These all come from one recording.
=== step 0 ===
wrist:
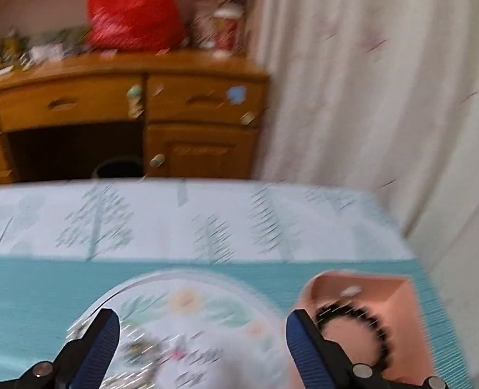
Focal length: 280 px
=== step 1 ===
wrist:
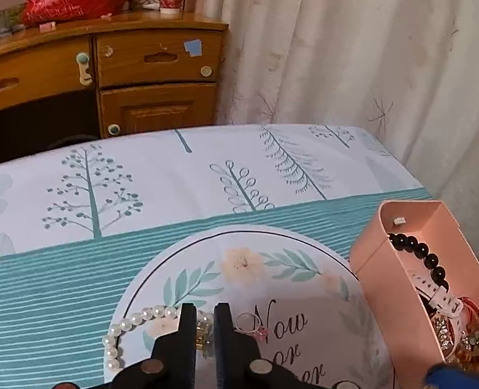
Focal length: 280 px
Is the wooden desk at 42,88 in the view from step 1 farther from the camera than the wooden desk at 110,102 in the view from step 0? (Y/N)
N
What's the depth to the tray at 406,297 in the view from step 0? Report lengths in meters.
about 0.236 metres
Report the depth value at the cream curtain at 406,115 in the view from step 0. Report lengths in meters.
about 0.392 metres
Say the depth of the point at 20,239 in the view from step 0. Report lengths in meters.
about 0.243 metres
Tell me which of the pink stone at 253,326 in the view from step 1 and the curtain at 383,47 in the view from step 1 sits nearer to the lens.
the pink stone
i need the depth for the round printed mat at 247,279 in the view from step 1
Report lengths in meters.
about 0.185 metres
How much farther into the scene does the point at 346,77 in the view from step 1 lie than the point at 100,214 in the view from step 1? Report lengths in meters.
about 0.282 metres
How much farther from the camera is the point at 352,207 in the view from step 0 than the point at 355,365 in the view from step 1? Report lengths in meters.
0.258 metres
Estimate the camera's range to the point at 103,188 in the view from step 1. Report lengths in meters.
about 0.220 metres
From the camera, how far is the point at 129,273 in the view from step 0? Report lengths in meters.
about 0.244 metres
